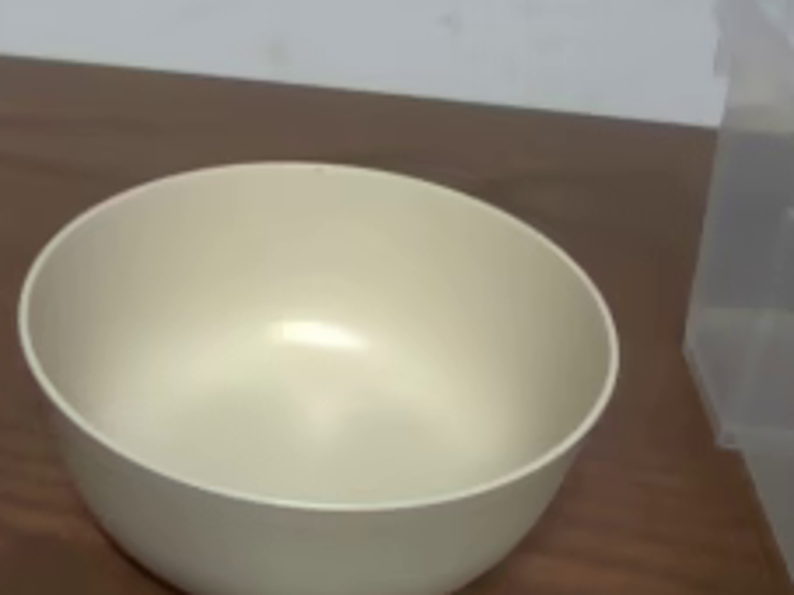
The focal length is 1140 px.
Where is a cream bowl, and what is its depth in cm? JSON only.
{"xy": [320, 344], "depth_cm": 40.0}
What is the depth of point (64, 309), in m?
0.331
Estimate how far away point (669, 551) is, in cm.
34.2
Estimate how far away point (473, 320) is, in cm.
37.8
